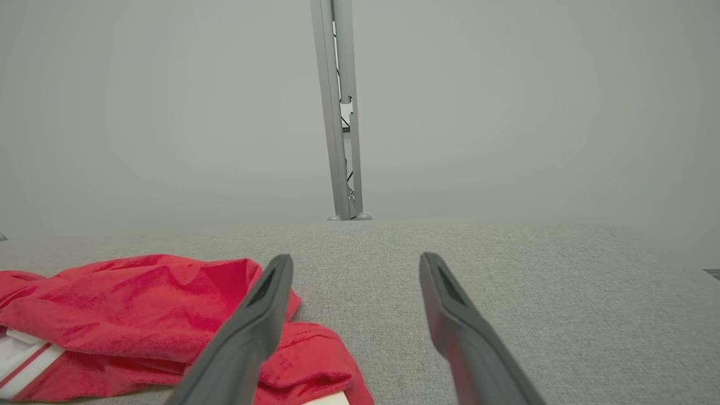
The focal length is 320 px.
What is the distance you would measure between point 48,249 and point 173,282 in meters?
0.349

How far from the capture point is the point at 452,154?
0.703 m

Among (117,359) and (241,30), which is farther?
(241,30)

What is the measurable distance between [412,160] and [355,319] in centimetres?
51.3

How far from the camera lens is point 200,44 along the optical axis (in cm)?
63.6

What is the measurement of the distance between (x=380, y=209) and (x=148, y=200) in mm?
573

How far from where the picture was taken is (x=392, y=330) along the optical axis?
240 millimetres

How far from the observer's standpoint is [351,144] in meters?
0.711

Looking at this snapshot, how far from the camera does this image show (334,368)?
16.3 cm

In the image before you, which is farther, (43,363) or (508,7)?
(508,7)

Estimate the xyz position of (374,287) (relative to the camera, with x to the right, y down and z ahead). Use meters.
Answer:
(0.013, 0.080, 0.291)

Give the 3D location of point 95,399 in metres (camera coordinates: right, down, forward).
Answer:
(-0.181, 0.134, 0.192)

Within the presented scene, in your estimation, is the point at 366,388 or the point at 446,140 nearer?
the point at 366,388

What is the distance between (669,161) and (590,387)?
28.24 inches

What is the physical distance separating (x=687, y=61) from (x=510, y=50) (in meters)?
0.328

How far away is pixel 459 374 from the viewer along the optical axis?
7.2 cm

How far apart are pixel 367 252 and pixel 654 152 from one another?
69.4 cm

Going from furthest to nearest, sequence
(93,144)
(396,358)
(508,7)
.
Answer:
(93,144) → (508,7) → (396,358)

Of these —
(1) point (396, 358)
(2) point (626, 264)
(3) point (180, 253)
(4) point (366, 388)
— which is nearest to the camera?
(4) point (366, 388)

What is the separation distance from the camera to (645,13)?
57.7cm

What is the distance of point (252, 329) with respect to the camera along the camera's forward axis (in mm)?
73

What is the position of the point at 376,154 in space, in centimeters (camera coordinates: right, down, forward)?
(3.6, -10.5, 71.6)

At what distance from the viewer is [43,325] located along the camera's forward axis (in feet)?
0.608
